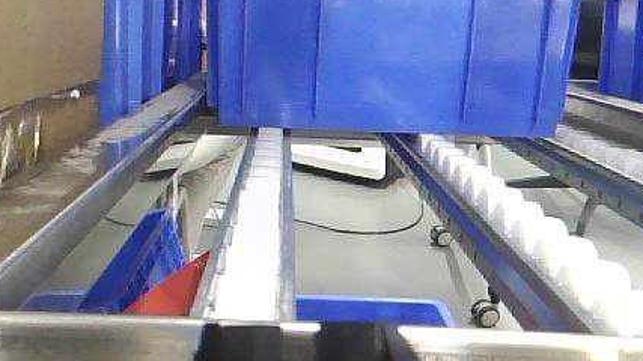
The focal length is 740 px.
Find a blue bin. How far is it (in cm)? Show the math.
Pixel: (380, 33)
Edges: (209, 26), (573, 40)
Size in pixels = √((573 - 209)² + (40 - 26)²) = 364 px
Actual size ≈ 33.2 cm
Distance from the camera = focal length · actual size / size in pixels = 740 · 33.2 / 364 = 67.5 cm
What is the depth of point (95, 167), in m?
0.432
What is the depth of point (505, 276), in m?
0.399
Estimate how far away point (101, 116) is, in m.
0.654
